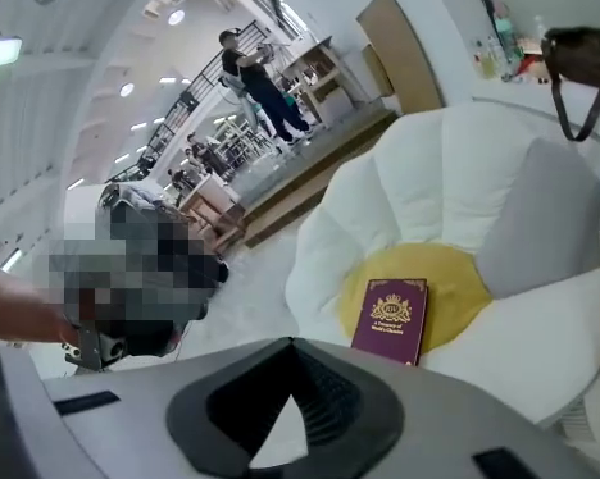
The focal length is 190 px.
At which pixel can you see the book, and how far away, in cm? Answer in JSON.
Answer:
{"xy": [391, 320], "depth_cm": 38.9}

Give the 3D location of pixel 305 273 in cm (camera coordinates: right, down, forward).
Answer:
(2.0, 11.9, 67.1)

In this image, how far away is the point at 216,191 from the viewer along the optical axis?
2039mm

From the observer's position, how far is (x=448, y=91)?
80.5cm

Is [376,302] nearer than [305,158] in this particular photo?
Yes

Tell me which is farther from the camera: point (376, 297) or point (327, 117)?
point (327, 117)

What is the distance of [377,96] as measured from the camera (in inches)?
63.25

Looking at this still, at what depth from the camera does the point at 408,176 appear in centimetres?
51.5

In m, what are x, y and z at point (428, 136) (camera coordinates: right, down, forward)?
(0.349, -0.284, 0.438)

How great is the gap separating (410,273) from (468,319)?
7.44 inches

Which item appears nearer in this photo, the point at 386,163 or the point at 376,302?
the point at 376,302

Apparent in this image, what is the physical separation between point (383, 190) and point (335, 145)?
1.253m

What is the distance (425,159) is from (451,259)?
0.915 ft

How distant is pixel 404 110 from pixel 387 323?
5.843 feet

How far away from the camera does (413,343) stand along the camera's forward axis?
1.077ft

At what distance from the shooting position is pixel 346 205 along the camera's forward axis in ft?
2.166

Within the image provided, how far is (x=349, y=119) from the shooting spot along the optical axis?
6.016ft

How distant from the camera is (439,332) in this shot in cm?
33.8
